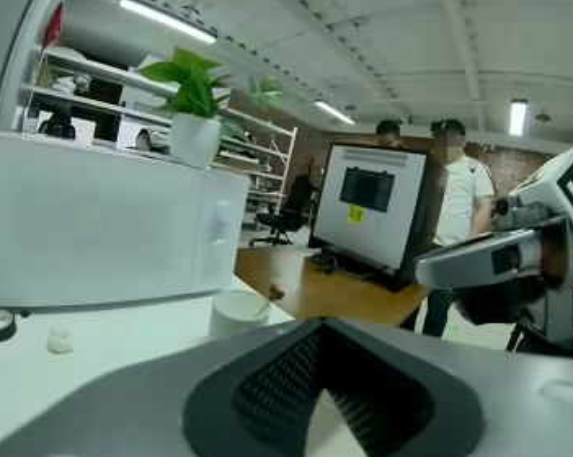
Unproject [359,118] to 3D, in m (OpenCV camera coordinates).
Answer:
(1.451, -2.207, 4.478)

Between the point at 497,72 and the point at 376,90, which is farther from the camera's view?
the point at 376,90

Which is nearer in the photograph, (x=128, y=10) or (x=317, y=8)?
(x=317, y=8)

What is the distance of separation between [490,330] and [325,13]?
3.907 m

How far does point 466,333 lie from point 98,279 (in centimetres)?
273.7

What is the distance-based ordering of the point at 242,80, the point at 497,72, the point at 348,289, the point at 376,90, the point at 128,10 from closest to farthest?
the point at 348,289 → the point at 497,72 → the point at 128,10 → the point at 376,90 → the point at 242,80

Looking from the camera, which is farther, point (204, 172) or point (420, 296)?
point (420, 296)

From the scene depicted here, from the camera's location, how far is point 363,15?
2.025 metres

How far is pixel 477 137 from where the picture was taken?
3563 millimetres

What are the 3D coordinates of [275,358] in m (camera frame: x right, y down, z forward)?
(-0.004, 0.044, 0.080)

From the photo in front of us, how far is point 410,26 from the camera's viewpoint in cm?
195.8

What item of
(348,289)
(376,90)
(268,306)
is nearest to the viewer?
(268,306)

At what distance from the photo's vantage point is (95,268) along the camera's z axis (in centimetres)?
34.3

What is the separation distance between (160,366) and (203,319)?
1.308 ft

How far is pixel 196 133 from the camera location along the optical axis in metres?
0.381

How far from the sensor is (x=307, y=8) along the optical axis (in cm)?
212.5

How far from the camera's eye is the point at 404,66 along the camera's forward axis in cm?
279.7

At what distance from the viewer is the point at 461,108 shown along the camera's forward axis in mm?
3323

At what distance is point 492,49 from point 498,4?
0.753m

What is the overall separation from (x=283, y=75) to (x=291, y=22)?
1497mm

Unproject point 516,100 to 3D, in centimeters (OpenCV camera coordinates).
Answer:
(270.0, -147.6, 194.4)

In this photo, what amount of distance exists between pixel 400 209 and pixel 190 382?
0.819m

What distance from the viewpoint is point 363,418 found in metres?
0.083
